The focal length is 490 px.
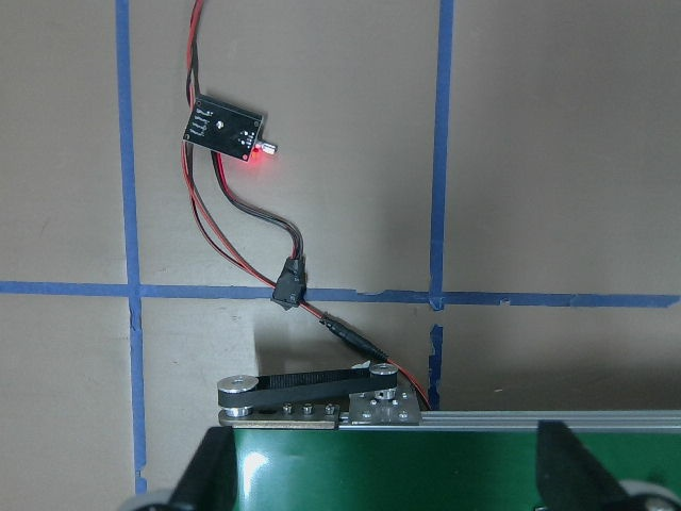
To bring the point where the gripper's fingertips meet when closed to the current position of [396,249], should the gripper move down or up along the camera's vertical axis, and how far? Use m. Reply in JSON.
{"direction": "up", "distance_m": 0.062}

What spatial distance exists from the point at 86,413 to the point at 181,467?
0.091 m

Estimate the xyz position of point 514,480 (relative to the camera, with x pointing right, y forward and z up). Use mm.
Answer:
(112, 326, -150)

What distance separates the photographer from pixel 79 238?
39.0 cm

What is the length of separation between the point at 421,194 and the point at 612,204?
0.472ft

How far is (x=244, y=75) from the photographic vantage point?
370 mm

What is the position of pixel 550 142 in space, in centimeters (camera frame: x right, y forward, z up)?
(15.4, 36.8, 8.4)

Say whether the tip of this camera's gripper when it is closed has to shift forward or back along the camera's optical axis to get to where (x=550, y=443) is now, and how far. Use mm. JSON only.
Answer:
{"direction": "back", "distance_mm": 26}

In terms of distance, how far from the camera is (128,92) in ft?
1.230

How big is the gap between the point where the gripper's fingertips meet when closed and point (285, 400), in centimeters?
18.5

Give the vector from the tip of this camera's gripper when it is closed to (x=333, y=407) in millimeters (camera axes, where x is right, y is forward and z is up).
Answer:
(-20, 176, -46)

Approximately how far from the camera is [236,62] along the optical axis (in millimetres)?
369

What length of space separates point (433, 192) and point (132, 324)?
26.2 cm

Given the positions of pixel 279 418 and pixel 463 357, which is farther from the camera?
pixel 463 357

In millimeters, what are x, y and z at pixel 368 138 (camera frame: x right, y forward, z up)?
(18, 373, 88)

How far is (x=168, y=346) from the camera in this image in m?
0.398

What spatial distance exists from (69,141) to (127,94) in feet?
0.193

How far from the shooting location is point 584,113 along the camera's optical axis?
365 millimetres

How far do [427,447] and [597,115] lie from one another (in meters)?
0.269

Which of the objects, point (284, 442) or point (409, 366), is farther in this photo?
point (409, 366)

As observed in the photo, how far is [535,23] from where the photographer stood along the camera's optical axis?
358mm

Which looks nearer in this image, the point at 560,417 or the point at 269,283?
the point at 560,417

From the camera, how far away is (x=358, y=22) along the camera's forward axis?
36.3 cm

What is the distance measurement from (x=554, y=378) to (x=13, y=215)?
0.449 m

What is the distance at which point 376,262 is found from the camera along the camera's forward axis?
38.4 cm
